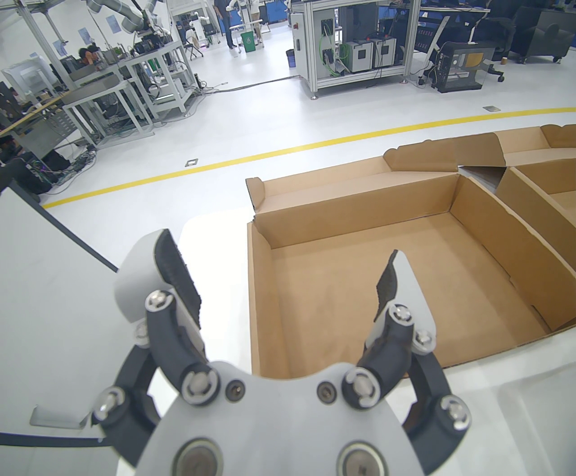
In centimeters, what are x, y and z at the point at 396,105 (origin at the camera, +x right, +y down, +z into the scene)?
(125.9, -148.2, 227.5)

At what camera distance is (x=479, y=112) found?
6.310 feet

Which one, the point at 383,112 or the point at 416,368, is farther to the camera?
the point at 383,112

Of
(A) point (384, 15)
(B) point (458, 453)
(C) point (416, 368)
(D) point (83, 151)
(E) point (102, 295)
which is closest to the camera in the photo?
(C) point (416, 368)

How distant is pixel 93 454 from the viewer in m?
0.389

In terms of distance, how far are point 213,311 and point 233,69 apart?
557.0cm

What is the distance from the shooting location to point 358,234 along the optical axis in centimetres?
34.0

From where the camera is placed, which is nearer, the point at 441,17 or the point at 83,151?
the point at 441,17

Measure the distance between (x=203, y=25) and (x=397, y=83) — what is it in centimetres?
523.1

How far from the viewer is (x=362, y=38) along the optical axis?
2.581 metres

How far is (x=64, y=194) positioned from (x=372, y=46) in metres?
3.940

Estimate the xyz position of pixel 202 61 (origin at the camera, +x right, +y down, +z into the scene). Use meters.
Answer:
(-1.910, -4.358, 5.011)

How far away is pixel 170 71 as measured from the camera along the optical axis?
3133 mm

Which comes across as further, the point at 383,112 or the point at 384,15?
the point at 384,15

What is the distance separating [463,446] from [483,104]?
309.3 cm

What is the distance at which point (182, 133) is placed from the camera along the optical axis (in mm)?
2802

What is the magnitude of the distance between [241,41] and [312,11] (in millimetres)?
4207

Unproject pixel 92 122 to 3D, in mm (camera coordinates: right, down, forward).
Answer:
(-3007, -1889, 3218)

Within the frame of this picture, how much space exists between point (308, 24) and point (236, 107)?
1352mm

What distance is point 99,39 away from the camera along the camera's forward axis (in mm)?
3938

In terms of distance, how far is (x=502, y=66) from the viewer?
2.586 meters

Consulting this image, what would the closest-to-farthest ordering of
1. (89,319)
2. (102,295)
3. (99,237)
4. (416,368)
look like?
(416,368) → (89,319) → (102,295) → (99,237)

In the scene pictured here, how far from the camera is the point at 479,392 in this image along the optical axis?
0.628 feet
